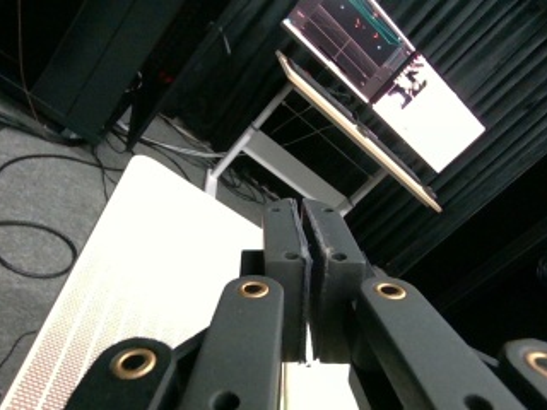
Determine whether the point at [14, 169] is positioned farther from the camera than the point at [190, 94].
No.
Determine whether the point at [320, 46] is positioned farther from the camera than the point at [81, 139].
Yes.
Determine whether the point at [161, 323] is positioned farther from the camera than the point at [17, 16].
No.
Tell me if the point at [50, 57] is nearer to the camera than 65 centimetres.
No.
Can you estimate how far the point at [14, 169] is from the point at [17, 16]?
Approx. 48 centimetres.
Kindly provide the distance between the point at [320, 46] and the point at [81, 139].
Approx. 115 centimetres.
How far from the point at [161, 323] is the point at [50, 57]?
Approx. 133 centimetres.
